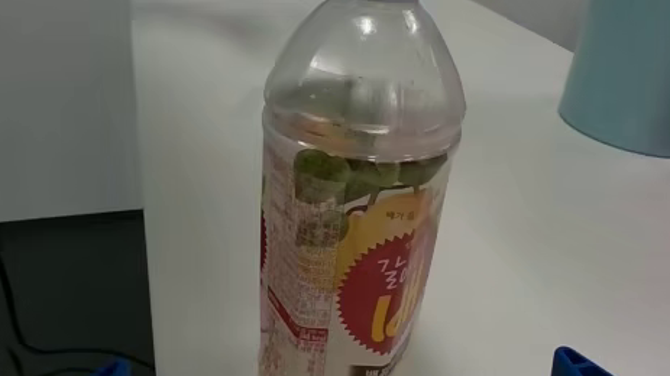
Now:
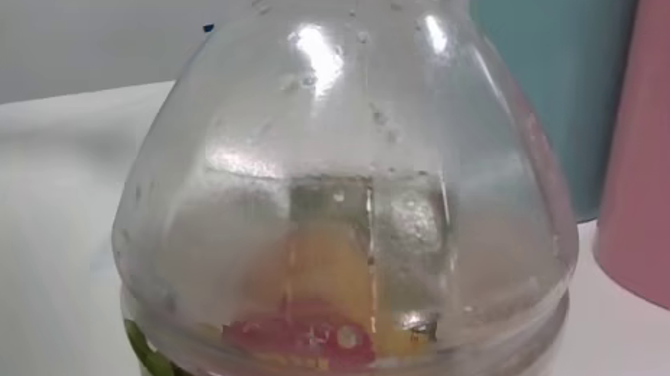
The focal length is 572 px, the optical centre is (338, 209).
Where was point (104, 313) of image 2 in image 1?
[246, 148]
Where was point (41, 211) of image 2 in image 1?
[188, 68]
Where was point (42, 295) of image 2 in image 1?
[194, 127]
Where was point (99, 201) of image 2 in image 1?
[236, 68]
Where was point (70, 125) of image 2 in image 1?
[207, 6]
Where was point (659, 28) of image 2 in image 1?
out of view
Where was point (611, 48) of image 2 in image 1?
out of view
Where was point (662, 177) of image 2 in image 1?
out of view
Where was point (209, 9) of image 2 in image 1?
out of view
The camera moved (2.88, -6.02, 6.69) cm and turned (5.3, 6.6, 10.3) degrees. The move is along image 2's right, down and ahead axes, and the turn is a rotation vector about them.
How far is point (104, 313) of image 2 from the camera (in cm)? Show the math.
Match in image 1: (246, 148)
Lens distortion: small
Without the rotation = (246, 148) rotated by (-5.3, -6.6, -10.3) degrees = (173, 224)
Parallax in y = 224 - 313 = -89 px
Pixels from centre = 224 - 209 = 15 px
Depth = (focal length * move down - pixels from centre * move ahead) / parallax = (572 * (-6.02) - 15 * 6.69) / (-89) = (-3443.44 - 100.35) / (-89) = -3543.79 / (-89) = 39.8 cm
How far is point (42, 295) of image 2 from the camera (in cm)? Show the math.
Match in image 1: (194, 127)
Lens distortion: small
Without the rotation = (194, 127) rotated by (-5.3, -6.6, -10.3) degrees = (115, 212)
Parallax in y = 212 - 295 = -83 px
Pixels from centre = 212 - 209 = 3 px
Depth = (focal length * move down - pixels from centre * move ahead) / parallax = (572 * (-6.02) - 3 * 6.69) / (-83) = (-3443.44 - 20.07) / (-83) = -3463.51 / (-83) = 41.7 cm
